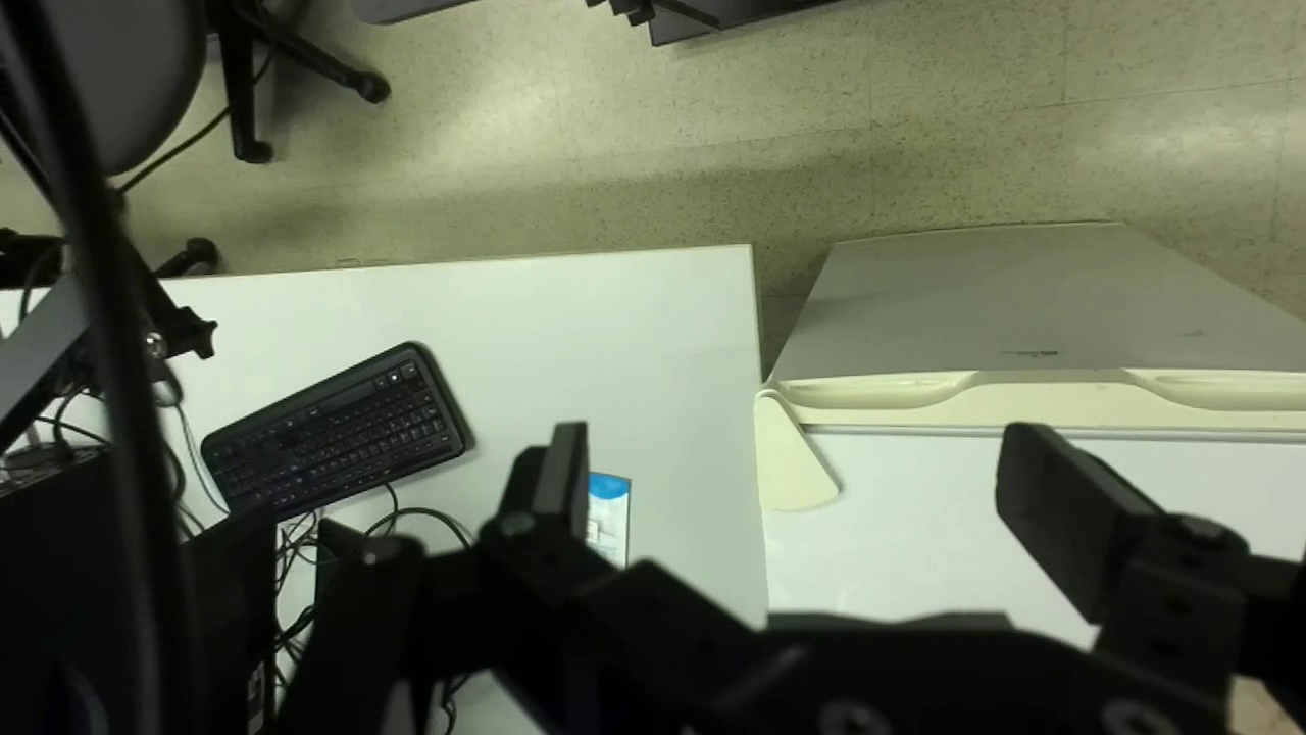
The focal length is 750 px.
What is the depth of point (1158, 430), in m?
0.56
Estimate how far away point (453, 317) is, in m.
0.93
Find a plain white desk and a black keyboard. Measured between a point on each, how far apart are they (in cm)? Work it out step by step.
Plain white desk: at (653, 328), depth ≈ 84.2 cm
Black keyboard: at (338, 429), depth ≈ 106.2 cm
Gap across the image ≈ 46.6 cm
Depth gap = 106.2 - 84.2 = 22.0 cm
Total distance = √(gap across the image² + depth gap²) = √(46.6² + 22.0²) = 51.5 cm
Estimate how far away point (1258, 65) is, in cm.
118.1
